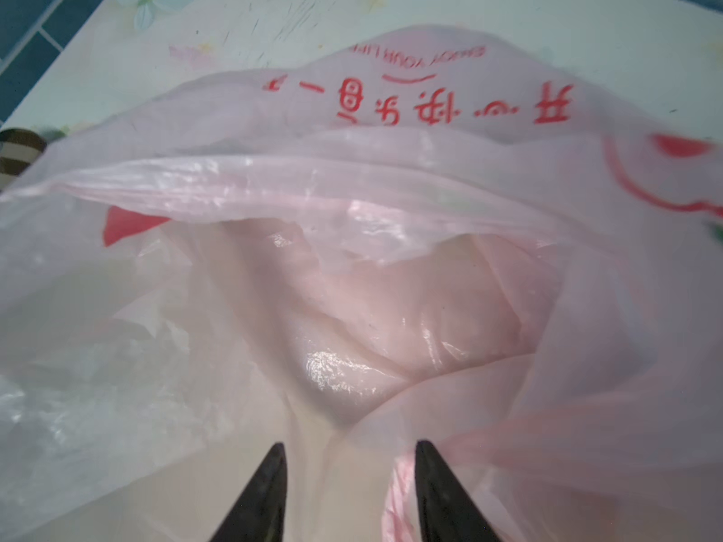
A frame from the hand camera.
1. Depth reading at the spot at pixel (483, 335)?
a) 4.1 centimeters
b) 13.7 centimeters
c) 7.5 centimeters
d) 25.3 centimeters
d
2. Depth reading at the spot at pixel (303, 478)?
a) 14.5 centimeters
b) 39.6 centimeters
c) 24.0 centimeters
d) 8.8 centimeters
c
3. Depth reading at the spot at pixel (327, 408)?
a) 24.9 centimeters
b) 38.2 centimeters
a
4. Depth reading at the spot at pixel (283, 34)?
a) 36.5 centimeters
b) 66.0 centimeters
a
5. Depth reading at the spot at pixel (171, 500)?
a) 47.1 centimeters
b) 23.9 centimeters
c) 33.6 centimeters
b
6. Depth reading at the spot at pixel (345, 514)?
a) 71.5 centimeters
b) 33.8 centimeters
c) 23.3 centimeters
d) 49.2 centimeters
c
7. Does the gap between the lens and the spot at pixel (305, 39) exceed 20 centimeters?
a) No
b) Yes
b
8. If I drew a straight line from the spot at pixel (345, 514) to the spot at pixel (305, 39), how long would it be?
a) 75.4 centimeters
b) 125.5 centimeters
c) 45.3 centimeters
c
